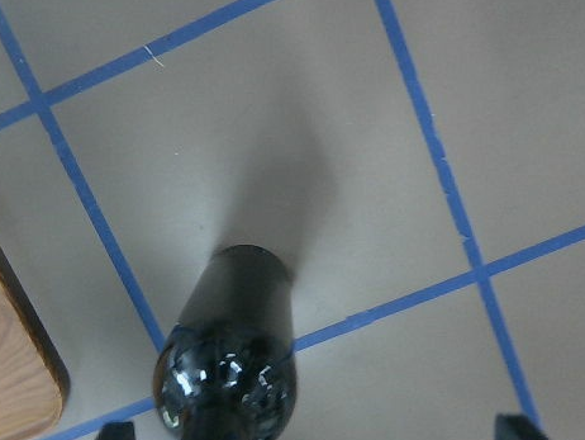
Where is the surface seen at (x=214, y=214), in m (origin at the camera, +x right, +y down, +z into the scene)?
(-0.057, -0.004, 0.427)

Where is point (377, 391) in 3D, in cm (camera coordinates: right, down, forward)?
(6.6, 13.3, 46.3)

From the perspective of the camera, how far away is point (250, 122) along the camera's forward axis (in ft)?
1.35

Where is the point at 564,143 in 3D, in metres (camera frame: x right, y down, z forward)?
(0.190, -0.053, 0.420)

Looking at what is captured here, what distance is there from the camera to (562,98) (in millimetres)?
412

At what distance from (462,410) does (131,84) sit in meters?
0.35

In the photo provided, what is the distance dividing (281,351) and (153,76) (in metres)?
0.22

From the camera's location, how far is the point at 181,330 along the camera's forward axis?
0.30 meters

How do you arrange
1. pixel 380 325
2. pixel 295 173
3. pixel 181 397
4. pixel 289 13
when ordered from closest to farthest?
pixel 181 397
pixel 289 13
pixel 295 173
pixel 380 325

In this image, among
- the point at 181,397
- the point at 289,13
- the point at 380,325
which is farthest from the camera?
the point at 380,325

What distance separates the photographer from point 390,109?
0.41 metres

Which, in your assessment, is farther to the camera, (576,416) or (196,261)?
(576,416)

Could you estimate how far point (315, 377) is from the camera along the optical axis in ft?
1.51

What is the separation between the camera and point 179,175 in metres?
0.42

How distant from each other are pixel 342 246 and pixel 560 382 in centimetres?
20.2

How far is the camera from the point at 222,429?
0.25 metres

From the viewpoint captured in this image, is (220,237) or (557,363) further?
(557,363)

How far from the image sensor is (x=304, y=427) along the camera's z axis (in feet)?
1.54

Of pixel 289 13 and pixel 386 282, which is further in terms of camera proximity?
pixel 386 282

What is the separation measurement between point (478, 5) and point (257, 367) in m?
0.28

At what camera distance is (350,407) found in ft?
1.53

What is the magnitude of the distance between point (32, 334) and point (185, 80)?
22.6 cm

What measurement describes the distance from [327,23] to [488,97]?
0.12 metres
